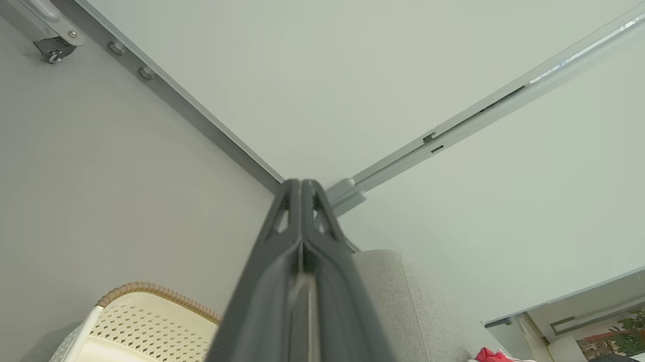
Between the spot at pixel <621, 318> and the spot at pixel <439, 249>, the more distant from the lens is the spot at pixel <621, 318>.
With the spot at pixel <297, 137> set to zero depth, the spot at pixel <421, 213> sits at 19.3 cm.
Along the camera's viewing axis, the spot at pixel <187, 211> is 72.8 cm out.
